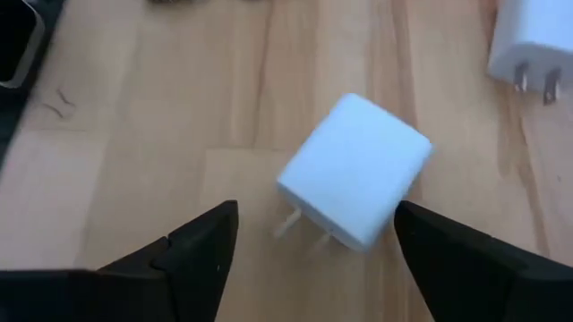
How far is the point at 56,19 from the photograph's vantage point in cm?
15.4

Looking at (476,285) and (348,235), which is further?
(348,235)

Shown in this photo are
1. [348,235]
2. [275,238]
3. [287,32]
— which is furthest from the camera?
[287,32]

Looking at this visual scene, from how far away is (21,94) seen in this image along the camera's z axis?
136mm

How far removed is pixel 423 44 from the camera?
0.14 metres

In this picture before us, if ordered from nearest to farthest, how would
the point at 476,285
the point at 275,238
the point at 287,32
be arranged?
the point at 476,285, the point at 275,238, the point at 287,32

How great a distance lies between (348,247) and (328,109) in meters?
0.06

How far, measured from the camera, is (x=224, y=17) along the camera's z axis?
6.01 inches

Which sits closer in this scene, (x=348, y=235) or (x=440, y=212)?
(x=348, y=235)

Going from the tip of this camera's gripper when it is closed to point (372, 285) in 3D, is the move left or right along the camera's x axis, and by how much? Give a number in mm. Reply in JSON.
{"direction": "right", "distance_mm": 22}

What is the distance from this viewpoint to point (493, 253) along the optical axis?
0.06m

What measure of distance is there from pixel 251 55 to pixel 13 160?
0.12 meters

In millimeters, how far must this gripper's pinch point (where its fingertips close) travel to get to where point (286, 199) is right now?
12

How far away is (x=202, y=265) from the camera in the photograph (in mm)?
74

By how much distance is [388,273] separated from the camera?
0.11 m

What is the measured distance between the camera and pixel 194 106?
13.7 centimetres

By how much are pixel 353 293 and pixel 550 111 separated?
122 mm

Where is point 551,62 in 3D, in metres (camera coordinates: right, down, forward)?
(0.111, -0.043, 0.121)

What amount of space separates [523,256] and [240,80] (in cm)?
12.3

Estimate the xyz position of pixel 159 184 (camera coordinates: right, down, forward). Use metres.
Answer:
(-0.056, 0.009, 0.127)

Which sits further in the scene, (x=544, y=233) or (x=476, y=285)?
(x=544, y=233)

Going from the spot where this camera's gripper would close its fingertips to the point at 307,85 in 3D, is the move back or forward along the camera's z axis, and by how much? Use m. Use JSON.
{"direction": "forward", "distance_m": 0.030}

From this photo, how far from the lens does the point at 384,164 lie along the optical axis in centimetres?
10.1

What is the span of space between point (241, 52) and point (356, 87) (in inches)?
2.36

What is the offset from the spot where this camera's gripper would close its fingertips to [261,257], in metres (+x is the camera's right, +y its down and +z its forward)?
(-0.021, 0.019, 0.007)

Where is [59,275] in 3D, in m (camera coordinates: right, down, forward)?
(-0.028, 0.014, 0.035)

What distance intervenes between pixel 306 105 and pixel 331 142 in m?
0.04
